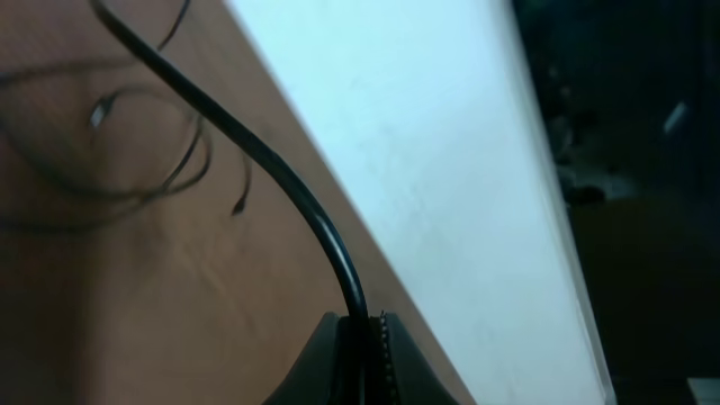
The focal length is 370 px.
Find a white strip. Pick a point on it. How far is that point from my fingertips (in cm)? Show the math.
Where the fingertips would meet: pixel (359, 332), depth ≈ 9.5 cm
White strip: pixel (450, 170), depth ≈ 66.7 cm
Ahead = object depth − fingertip depth = 66.7 − 9.5 = 57.2 cm
Right of the fingertips ≈ 16.0 cm
Down from the fingertips ≈ -9.3 cm
Distance = √(ahead² + right² + down²) = √(57.2² + 16.0² + (-9.3)²) = 60.1 cm
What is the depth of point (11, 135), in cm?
31.2
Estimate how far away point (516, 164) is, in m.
0.631
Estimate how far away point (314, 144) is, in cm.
69.9
